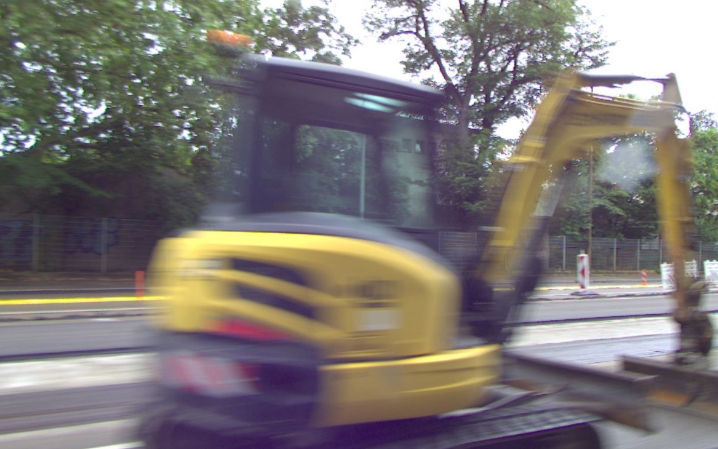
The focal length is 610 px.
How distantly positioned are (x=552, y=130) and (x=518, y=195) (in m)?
0.57

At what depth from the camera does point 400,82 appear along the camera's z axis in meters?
3.74

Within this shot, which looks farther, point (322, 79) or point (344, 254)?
point (322, 79)

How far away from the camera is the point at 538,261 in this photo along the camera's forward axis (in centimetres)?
426

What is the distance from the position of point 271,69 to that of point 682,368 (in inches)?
206

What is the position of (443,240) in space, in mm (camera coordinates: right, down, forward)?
(537, 101, 3846)

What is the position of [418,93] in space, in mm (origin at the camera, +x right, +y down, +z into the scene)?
(366, -778, 3799)

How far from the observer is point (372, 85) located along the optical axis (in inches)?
145

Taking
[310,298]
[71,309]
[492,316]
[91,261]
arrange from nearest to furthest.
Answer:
[310,298], [492,316], [71,309], [91,261]

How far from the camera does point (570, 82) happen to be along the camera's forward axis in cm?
469

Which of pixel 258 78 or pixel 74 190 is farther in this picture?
pixel 74 190

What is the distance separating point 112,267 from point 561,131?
2449 centimetres

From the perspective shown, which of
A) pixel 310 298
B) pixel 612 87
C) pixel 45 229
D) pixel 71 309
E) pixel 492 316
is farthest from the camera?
pixel 45 229

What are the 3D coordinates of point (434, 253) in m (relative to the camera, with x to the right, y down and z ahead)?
(0.48, 0.17, 3.84)

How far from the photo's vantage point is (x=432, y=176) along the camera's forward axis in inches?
155

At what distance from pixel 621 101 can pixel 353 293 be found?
11.1 feet

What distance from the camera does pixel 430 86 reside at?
3863 mm

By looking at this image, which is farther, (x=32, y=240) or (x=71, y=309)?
(x=32, y=240)

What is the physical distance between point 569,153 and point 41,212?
23.6 metres

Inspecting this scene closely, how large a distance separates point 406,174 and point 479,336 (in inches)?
45.5

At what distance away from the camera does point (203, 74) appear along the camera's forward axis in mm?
3458

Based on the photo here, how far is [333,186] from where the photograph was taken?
3.25 m

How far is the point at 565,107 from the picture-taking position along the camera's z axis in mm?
4610
